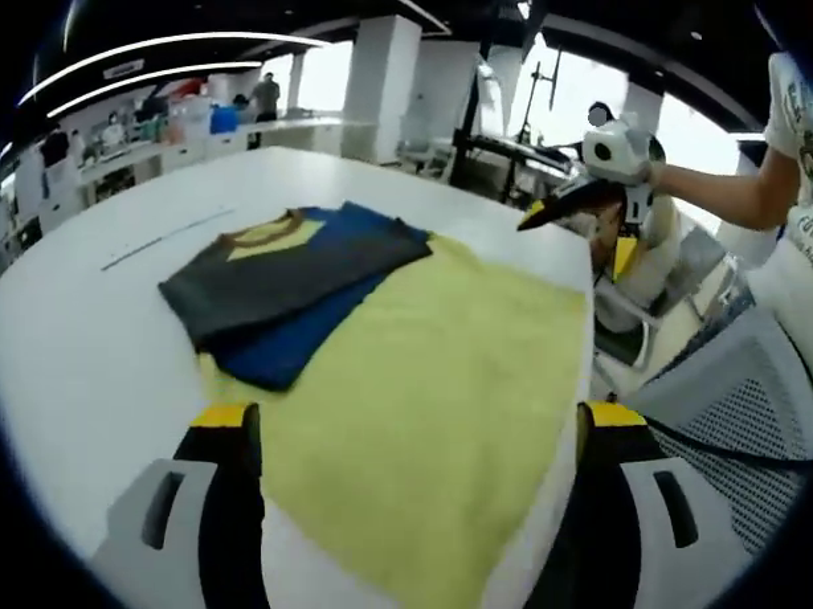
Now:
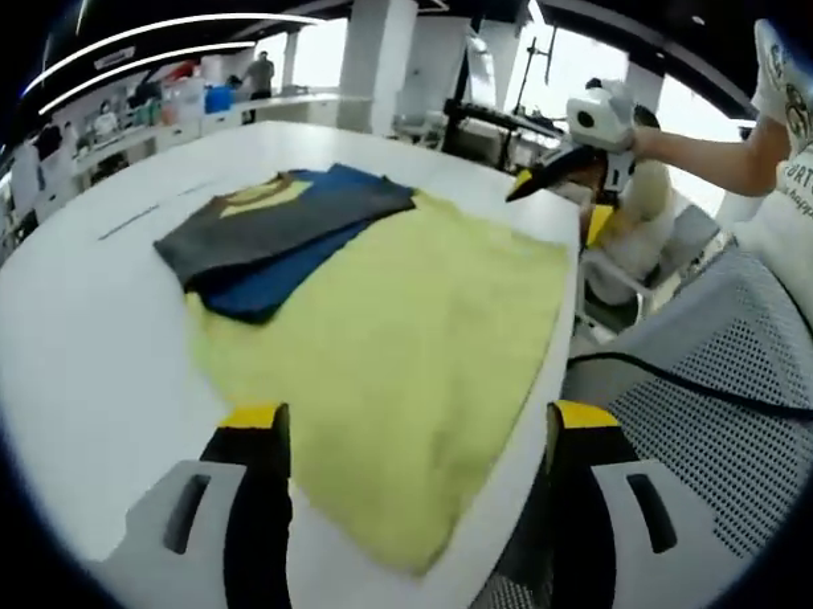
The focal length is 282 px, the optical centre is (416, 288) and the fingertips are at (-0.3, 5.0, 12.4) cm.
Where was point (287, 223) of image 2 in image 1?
[301, 273]
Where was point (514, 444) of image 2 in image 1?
[538, 506]
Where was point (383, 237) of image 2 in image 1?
[402, 290]
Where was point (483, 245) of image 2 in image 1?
[504, 297]
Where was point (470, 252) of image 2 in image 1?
[491, 305]
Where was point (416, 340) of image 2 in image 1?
[443, 409]
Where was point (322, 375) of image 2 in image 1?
[349, 449]
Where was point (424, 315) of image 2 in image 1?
[450, 381]
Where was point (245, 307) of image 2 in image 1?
[262, 371]
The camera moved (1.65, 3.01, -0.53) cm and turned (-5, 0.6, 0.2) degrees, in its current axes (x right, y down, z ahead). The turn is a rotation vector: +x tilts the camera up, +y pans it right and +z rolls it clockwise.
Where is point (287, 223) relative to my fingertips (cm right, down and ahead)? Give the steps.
Same point in image 1: (301, 273)
Lens distortion: too large to triangulate
Depth ≈ 27.7 cm
Right of the camera ≈ -14.0 cm
Down from the camera ≈ -7.1 cm
Offset = (right, down, depth) - fingertips = (-14.0, -7.1, 27.7) - (-0.3, 5.0, 12.4) = (-13.7, -12.1, 15.3) cm
Between the fingers? no
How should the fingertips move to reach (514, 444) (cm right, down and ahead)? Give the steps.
Same point in image 1: (538, 506)
Lens distortion: too large to triangulate
Depth ≈ 13.9 cm
Right of the camera ≈ 5.7 cm
Down from the camera ≈ 9.1 cm
Offset = (right, down, depth) - fingertips = (5.7, 9.1, 13.9) - (-0.3, 5.0, 12.4) = (6.0, 4.1, 1.5) cm
Between the fingers? no
